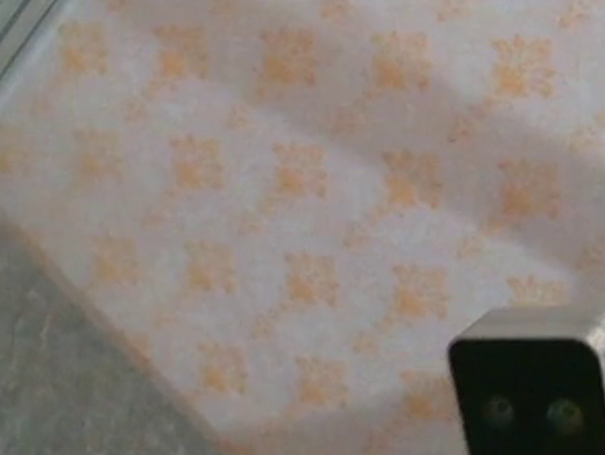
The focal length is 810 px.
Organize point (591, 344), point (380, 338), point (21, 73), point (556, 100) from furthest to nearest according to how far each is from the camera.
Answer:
point (21, 73), point (380, 338), point (556, 100), point (591, 344)

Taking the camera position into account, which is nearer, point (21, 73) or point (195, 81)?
point (195, 81)

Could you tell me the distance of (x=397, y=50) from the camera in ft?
2.104

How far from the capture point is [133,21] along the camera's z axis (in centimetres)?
70.3

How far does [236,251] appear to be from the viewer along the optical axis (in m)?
0.718

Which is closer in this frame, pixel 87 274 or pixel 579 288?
pixel 579 288

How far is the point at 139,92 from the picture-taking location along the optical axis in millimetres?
715

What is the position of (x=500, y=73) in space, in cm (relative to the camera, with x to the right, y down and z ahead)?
(15.3, -11.9, 62.2)

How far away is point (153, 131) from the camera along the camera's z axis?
28.31 inches

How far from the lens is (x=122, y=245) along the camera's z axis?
0.752 meters

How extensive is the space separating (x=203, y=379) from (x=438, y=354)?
22.2 cm

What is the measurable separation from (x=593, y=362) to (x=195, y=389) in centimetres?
61.1

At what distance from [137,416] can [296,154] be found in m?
0.253

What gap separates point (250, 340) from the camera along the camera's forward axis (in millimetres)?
731

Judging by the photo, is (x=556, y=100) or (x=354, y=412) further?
(x=354, y=412)

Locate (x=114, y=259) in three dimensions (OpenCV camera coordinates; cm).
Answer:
(-17.3, 3.0, 75.7)

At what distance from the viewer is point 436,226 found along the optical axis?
66.0 cm

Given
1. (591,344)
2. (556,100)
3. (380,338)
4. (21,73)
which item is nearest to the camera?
(591,344)

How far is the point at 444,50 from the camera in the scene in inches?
24.83

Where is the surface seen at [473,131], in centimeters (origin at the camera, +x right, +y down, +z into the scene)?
(13.5, -7.6, 63.6)

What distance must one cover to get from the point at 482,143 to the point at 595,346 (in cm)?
46.9

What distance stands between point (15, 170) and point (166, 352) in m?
0.221

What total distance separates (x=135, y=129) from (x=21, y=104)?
0.115 meters
